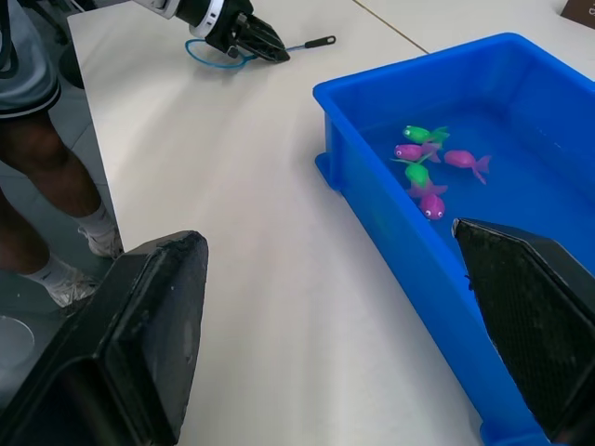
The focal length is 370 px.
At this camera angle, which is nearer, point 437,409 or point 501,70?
point 437,409

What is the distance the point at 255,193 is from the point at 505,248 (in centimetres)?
27.7

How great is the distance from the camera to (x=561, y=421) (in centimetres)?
6.1

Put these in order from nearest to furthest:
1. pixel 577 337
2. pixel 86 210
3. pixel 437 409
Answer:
pixel 577 337, pixel 437 409, pixel 86 210

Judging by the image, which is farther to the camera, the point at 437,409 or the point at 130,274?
the point at 437,409

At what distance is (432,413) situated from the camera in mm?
217

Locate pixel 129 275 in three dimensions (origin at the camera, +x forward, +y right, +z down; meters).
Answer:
(0.065, -0.030, 0.010)

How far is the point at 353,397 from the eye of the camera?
228mm

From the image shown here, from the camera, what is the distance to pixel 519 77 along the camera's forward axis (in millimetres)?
314

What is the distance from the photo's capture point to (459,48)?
0.29 meters

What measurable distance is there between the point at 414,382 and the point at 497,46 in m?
0.27

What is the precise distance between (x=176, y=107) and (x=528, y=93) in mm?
362

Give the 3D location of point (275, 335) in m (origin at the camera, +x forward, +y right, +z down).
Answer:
(0.256, -0.015, 0.081)

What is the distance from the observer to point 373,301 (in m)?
0.27

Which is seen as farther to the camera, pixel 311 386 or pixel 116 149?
pixel 116 149

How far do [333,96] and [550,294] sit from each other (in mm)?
240

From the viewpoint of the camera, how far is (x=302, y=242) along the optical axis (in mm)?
301

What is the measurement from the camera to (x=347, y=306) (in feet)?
0.87

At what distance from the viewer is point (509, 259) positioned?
74 mm

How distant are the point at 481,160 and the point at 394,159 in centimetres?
7.4

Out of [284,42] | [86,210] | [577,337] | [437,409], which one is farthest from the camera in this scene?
[86,210]

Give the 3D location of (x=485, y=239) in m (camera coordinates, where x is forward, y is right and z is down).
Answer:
(0.084, 0.043, 0.004)

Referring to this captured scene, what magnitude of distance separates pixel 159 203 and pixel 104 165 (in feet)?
0.27
